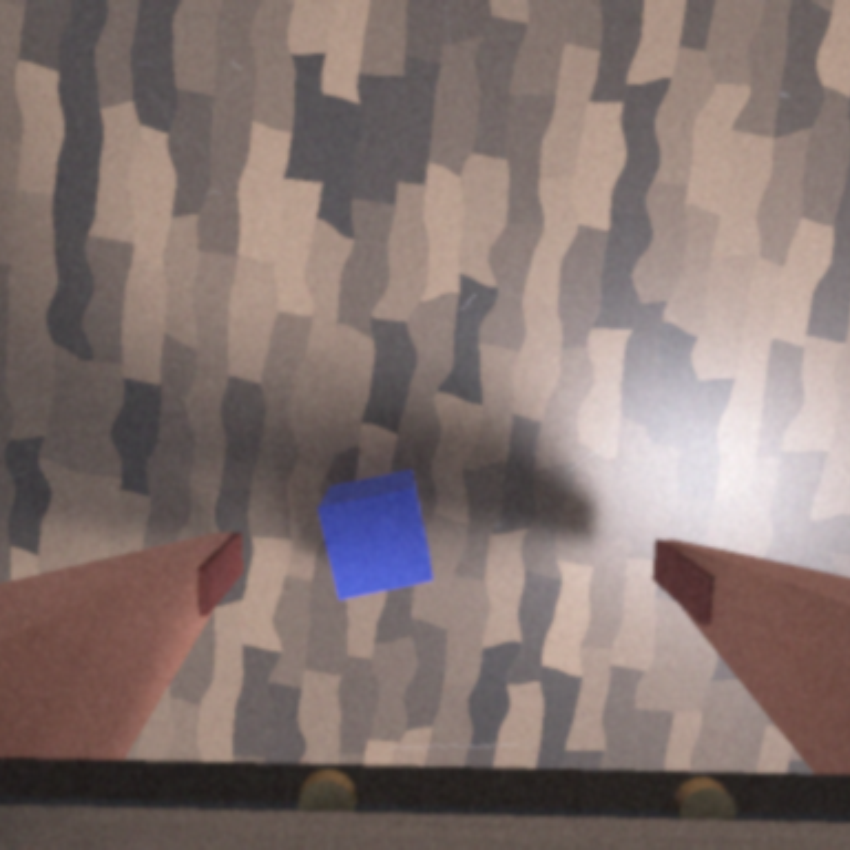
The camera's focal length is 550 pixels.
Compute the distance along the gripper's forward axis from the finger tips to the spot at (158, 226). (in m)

0.018 meters

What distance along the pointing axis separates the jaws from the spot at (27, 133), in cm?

1.7 centimeters

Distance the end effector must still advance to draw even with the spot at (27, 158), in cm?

1.7 centimeters

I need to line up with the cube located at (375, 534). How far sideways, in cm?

Left by 1.9 centimeters

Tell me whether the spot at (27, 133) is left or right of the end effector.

Left

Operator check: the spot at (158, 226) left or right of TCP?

Left

